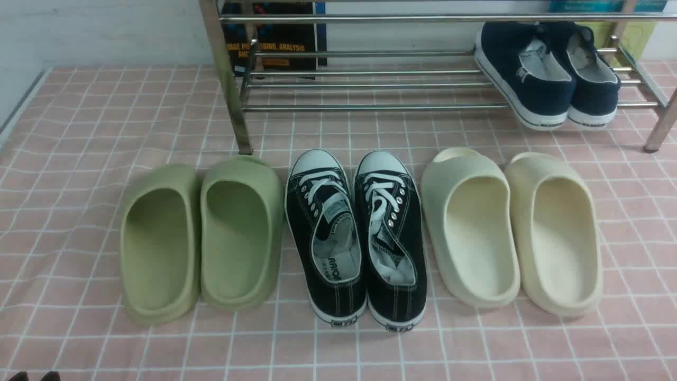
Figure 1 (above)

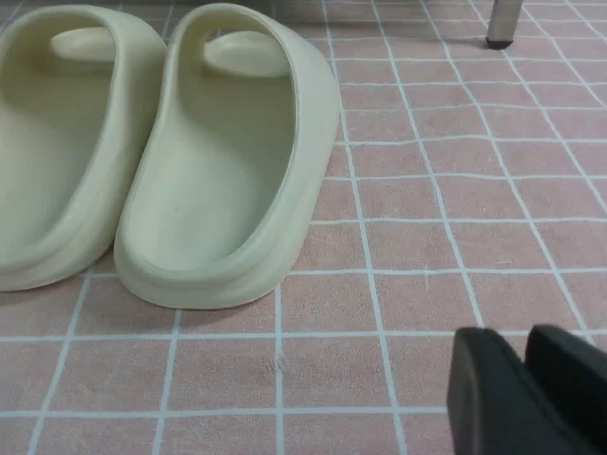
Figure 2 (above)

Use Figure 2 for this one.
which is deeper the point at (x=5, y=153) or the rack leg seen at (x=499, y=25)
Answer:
the rack leg seen at (x=499, y=25)
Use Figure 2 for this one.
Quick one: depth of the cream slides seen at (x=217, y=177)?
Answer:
about 33.3 cm
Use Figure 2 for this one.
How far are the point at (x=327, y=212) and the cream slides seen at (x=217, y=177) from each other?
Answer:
about 6.8 cm
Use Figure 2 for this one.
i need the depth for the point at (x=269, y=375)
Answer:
about 25.7 cm
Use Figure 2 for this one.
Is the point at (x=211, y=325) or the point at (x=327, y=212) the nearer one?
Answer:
the point at (x=211, y=325)
